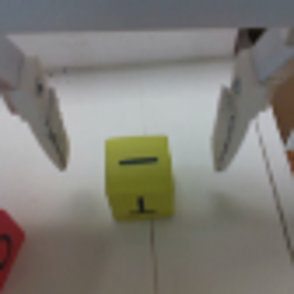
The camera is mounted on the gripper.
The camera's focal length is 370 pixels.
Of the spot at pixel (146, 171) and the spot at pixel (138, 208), the spot at pixel (146, 171) is higher.
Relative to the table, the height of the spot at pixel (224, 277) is 0.0 centimeters.
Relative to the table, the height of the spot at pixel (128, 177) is 3.6 centimeters.
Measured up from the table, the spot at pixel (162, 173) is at 3.6 centimeters.
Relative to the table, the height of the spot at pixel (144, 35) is 2.6 centimeters.
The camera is 20.3 centimeters above the table.
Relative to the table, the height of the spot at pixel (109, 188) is 3.6 centimeters.
